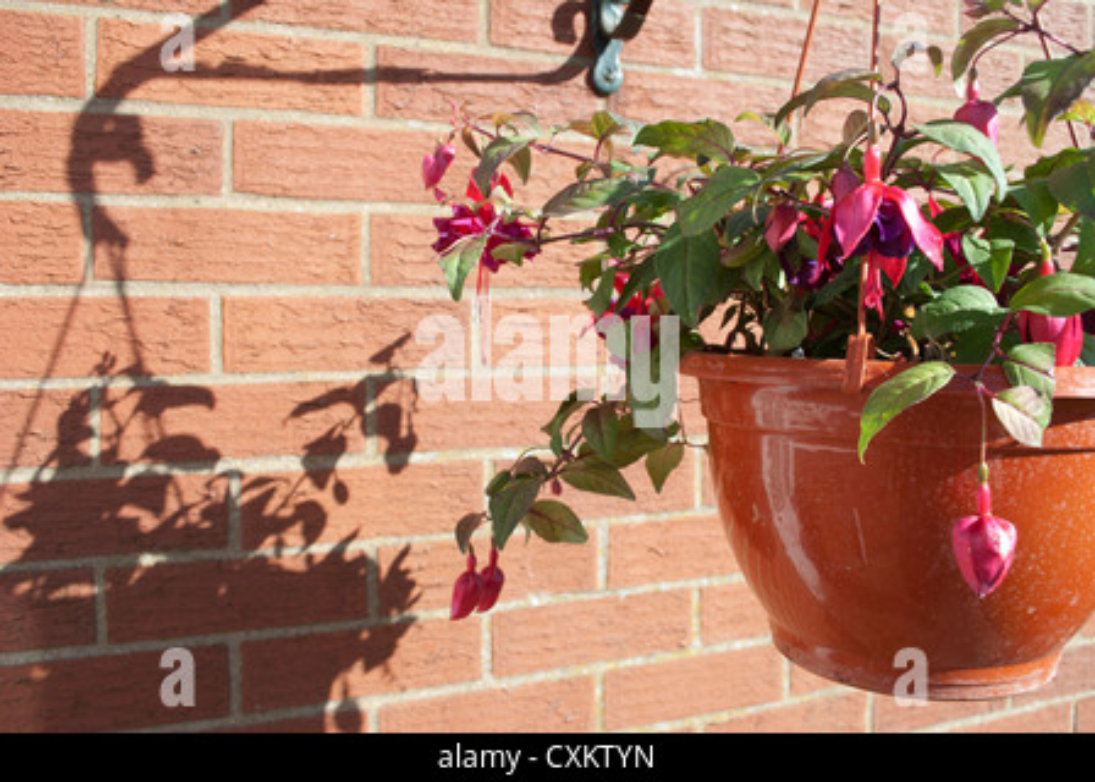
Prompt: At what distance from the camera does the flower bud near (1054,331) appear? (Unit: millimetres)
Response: Approx. 820 mm.

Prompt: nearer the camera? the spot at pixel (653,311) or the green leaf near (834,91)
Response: The green leaf near (834,91).

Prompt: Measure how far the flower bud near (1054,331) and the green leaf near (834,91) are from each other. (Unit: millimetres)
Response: Approx. 168 mm.

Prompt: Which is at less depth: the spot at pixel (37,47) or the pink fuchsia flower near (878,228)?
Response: The pink fuchsia flower near (878,228).

